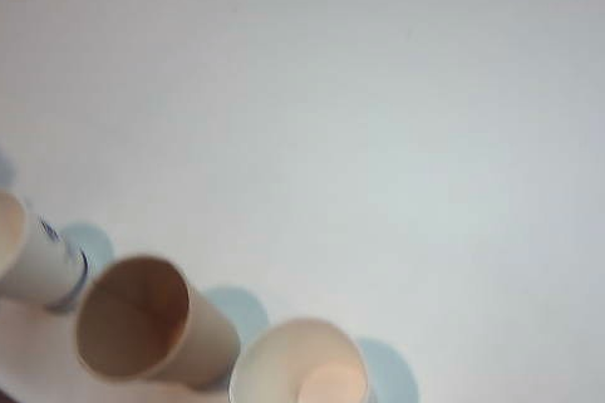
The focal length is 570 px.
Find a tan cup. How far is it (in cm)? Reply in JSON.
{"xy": [147, 324], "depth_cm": 38.3}
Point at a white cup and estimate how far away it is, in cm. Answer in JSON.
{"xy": [303, 402], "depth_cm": 37.5}
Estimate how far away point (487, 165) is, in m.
0.395
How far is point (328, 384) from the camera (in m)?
0.374
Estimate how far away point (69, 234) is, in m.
0.475
